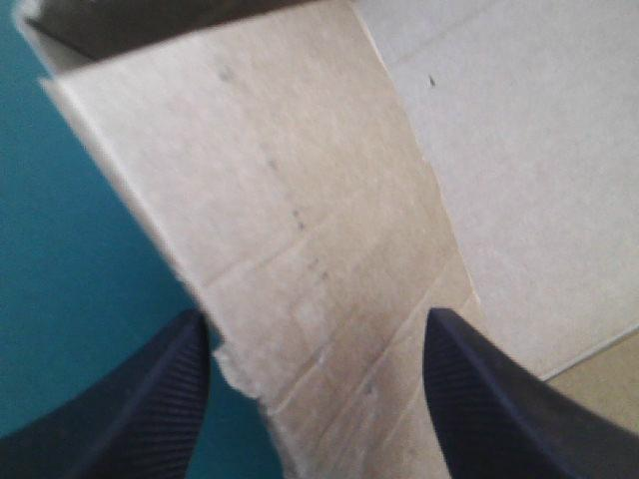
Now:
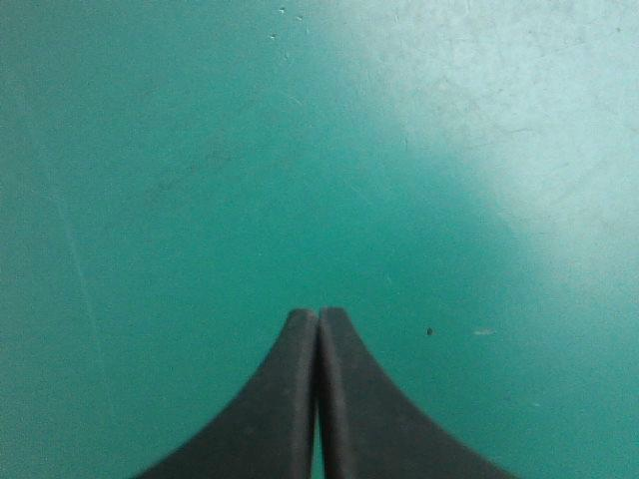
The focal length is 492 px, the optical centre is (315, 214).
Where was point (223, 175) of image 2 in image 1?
out of view
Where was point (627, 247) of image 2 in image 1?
out of view
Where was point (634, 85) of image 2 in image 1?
out of view
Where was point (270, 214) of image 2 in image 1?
out of view
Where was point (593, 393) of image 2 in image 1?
out of view
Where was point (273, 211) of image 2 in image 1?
out of view
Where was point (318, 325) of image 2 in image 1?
on the gripper
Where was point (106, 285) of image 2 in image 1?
out of view
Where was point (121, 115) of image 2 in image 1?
out of view
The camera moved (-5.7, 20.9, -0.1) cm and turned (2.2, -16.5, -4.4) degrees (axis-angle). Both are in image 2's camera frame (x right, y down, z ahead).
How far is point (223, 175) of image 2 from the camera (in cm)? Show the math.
Same point in image 1: out of view, so can't triangulate
Estimated depth ≈ 26.5 cm
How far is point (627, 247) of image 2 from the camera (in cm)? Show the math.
Same point in image 1: out of view, so can't triangulate
Estimated depth ≈ 21.4 cm
